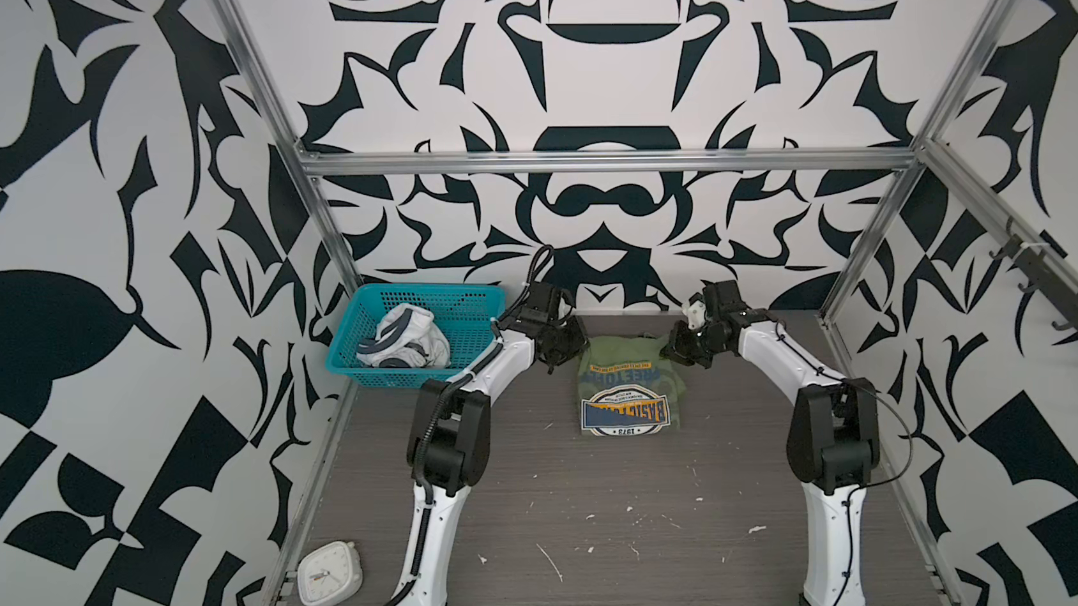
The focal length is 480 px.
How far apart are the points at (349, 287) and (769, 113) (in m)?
0.989
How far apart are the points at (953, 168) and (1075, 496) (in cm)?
55.4
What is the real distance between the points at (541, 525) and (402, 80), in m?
0.835
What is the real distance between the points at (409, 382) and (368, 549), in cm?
35.0
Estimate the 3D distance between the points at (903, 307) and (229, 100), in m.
1.302
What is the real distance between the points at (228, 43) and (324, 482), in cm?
78.8
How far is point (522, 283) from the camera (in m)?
1.207
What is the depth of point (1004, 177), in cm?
76.8
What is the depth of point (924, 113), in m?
0.905
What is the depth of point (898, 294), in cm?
101.7
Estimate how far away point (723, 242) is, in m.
1.129
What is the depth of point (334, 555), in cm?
82.4
